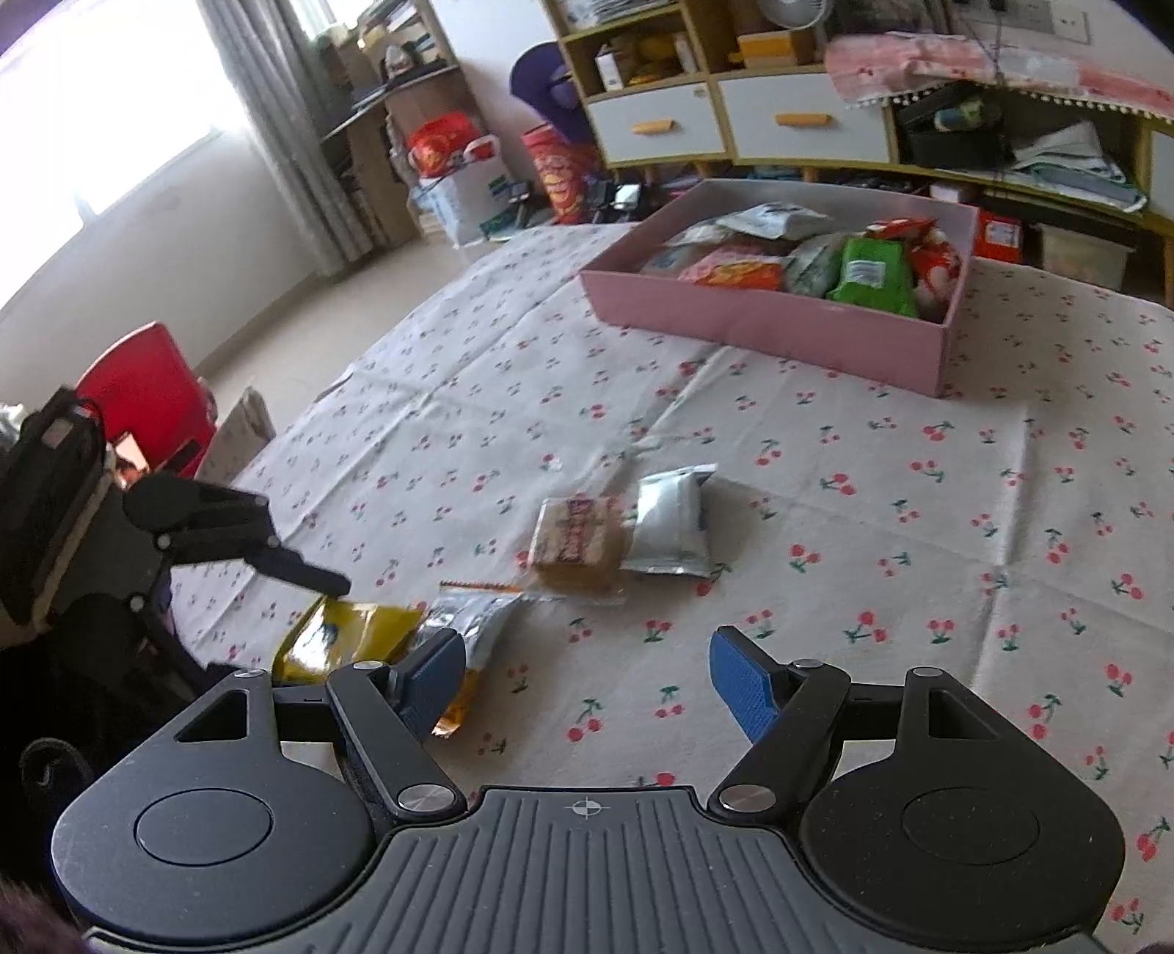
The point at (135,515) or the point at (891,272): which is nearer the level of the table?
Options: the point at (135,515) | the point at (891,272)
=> the point at (891,272)
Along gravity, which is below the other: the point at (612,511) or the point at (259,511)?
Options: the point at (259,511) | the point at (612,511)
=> the point at (612,511)
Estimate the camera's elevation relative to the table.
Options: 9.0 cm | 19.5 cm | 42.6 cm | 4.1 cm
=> 19.5 cm
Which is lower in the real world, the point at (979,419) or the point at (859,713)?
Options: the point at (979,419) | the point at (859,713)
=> the point at (979,419)
